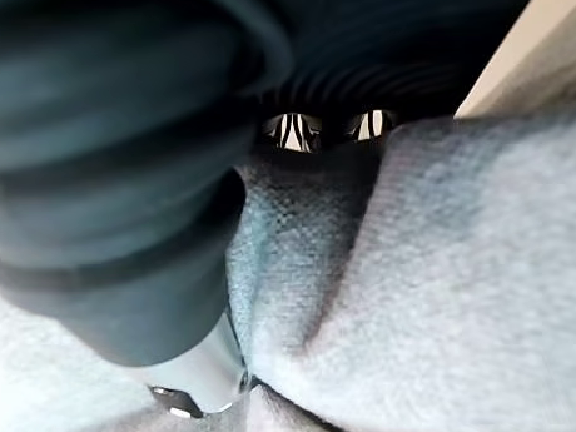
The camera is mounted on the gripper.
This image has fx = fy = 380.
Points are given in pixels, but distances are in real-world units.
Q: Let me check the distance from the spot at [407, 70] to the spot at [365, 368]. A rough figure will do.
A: ~6 centimeters
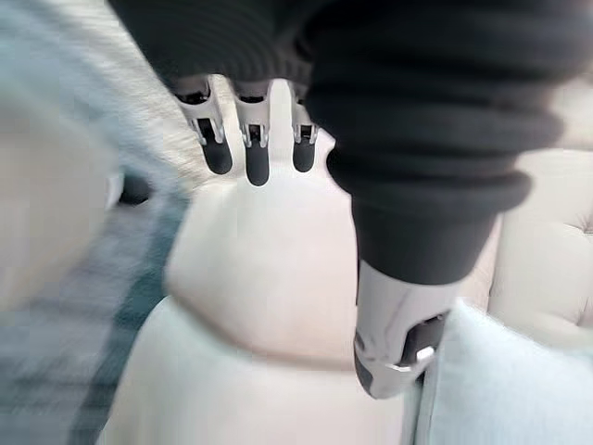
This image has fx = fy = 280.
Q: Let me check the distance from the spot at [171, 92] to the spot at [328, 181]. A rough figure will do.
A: ~17 centimeters
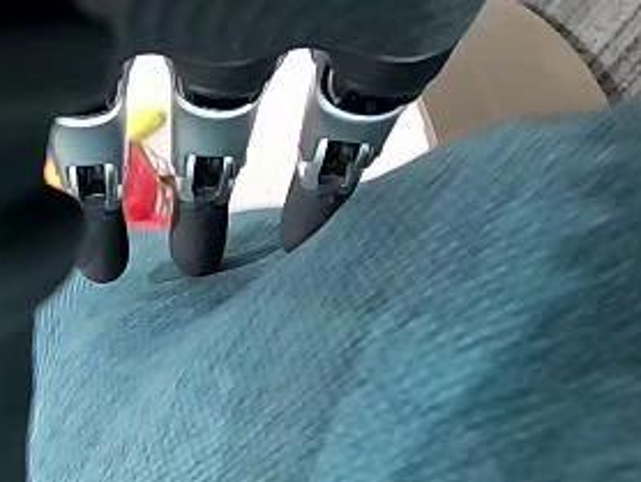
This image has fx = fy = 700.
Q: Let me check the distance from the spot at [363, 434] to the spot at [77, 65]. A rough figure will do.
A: ~8 centimeters
